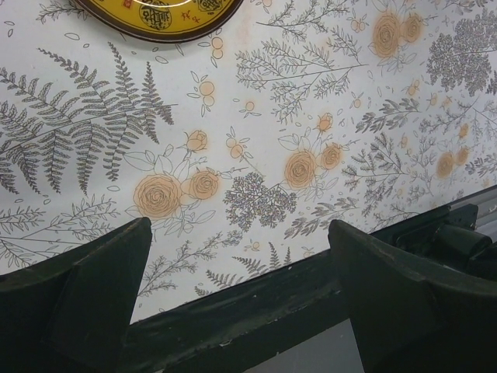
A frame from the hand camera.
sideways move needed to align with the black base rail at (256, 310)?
0.017m to the right
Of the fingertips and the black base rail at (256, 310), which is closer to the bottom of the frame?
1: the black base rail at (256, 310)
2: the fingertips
1
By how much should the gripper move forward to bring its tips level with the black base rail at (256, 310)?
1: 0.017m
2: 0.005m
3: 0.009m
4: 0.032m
4
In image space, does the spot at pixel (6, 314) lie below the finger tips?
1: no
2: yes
2
